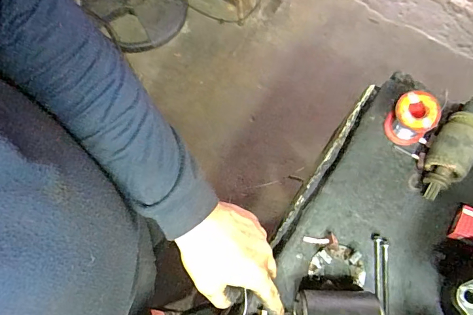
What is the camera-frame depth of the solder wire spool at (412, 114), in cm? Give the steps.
Edges: (430, 93), (396, 145)
Actual size parallel to the image plane ≈ 8.0 cm
Apparent size = sqrt((430 - 396)^2 + (145 - 93)^2) = 62 px
Focal length ≈ 370 px
Depth = focal length * actual size / apparent size = 370 * 8.0 / 62 = 47.7 cm
